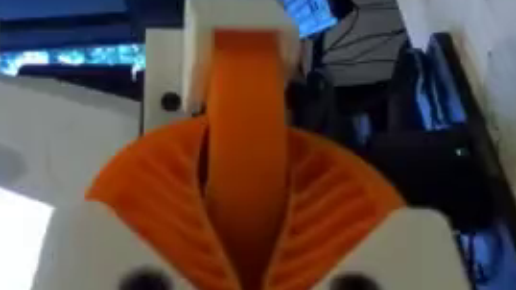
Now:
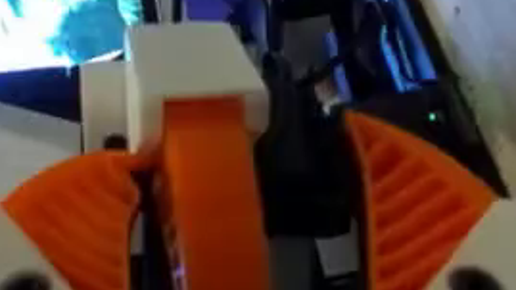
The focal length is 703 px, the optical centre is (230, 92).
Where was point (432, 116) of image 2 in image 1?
[458, 152]
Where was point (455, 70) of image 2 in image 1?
[484, 112]
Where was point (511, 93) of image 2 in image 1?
out of view
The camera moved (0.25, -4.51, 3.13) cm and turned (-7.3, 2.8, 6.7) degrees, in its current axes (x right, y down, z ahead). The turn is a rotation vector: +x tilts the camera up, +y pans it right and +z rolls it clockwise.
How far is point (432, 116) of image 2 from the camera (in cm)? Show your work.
In image 1: (458, 152)
Lens distortion: small
Without the rotation = (458, 152) rotated by (7.3, -2.8, -6.7) degrees = (421, 38)
Parallax in y = 38 - 116 = -78 px
Pixels from centre = 38 - 92 = -54 px
Depth = (focal length · move down - pixels from centre · move ahead) / parallax = (703 · (-4.51) - (-54) · 3.13) / (-78) = (-3170.53 - (-169.02)) / (-78) = -3001.51 / (-78) = 38.5 cm
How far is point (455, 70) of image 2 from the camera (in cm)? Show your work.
In image 1: (484, 112)
Lens distortion: small
Without the rotation = (484, 112) rotated by (7.3, -2.8, -6.7) degrees = (443, -5)
Parallax in y = -5 - 70 = -75 px
Pixels from centre = -5 - 92 = -97 px
Depth = (focal length · move down - pixels from centre · move ahead) / parallax = (703 · (-4.51) - (-97) · 3.13) / (-75) = (-3170.53 - (-303.61)) / (-75) = -2866.92 / (-75) = 38.2 cm
